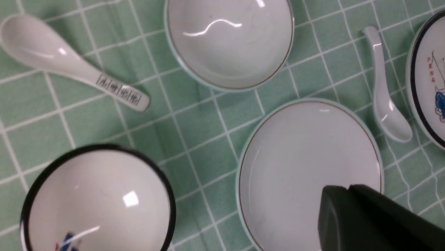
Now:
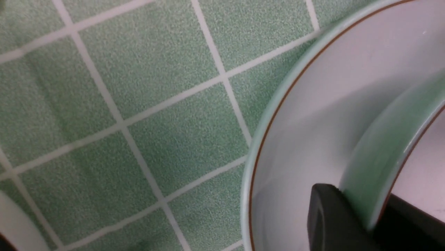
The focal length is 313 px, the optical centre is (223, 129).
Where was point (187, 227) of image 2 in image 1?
[210, 201]
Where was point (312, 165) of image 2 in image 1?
[266, 174]
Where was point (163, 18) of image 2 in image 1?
[205, 112]
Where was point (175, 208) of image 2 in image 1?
[206, 191]
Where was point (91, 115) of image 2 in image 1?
[176, 148]
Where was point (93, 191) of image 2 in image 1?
[173, 181]
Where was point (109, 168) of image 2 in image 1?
[180, 171]
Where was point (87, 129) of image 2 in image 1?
[173, 153]
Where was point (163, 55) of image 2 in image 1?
[204, 125]
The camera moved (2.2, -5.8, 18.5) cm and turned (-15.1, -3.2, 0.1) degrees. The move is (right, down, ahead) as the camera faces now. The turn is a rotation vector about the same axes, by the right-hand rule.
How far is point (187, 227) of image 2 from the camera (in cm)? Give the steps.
Match in image 1: (210, 201)
Lens distortion: small
Without the rotation = (210, 201) rotated by (15.1, 3.2, -0.1) degrees = (228, 117)
Shift in y = 117 - 227 = -110 px
Pixels from centre = 117 - 129 = -12 px
Depth = (focal length * move down - pixels from centre * move ahead) / shift = (313 * (-5.8) - (-12) * 18.5) / (-110) = (-1815.4 - (-222)) / (-110) = -1593.4 / (-110) = 14.5 cm
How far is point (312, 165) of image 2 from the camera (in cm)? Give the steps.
Match in image 1: (266, 174)
Lens distortion: small
Without the rotation = (266, 174) rotated by (15.1, 3.2, -0.1) degrees = (284, 91)
Shift in y = 91 - 165 = -74 px
Pixels from centre = 91 - 129 = -38 px
Depth = (focal length * move down - pixels from centre * move ahead) / shift = (313 * (-5.8) - (-38) * 18.5) / (-74) = (-1815.4 - (-703)) / (-74) = -1112.4 / (-74) = 15.0 cm
